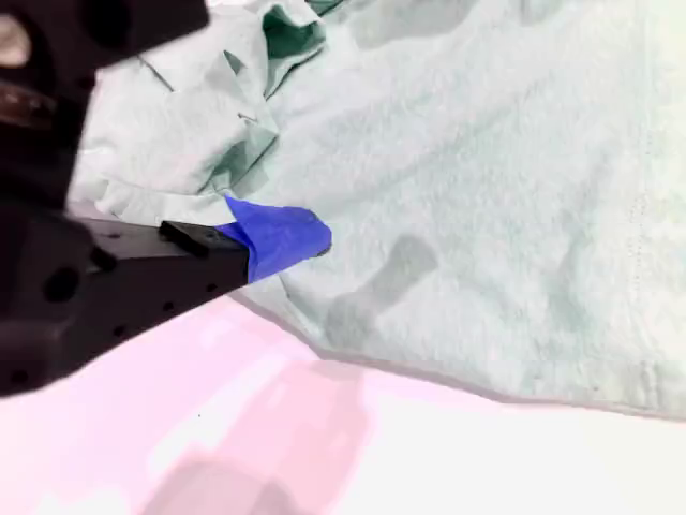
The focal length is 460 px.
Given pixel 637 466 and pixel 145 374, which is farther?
pixel 145 374

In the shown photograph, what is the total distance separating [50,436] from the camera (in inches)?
6.38

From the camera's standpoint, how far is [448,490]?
0.389 ft

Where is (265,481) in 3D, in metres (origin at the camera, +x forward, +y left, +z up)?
(0.133, 0.029, -0.072)

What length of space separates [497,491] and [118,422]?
0.122 meters

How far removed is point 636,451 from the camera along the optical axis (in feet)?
0.366

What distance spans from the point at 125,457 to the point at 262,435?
0.047 meters

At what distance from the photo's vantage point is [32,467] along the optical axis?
0.158 m

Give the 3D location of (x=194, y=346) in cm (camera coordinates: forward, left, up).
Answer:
(16.2, 6.0, -3.7)

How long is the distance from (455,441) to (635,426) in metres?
0.043

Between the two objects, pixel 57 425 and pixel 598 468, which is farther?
pixel 57 425

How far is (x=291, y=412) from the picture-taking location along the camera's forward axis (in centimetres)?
14.0

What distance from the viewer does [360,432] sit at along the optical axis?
131 millimetres

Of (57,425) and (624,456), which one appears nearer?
(624,456)

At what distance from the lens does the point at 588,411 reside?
0.117 metres

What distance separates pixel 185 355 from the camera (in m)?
0.161

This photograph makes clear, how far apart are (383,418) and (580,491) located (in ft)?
0.166
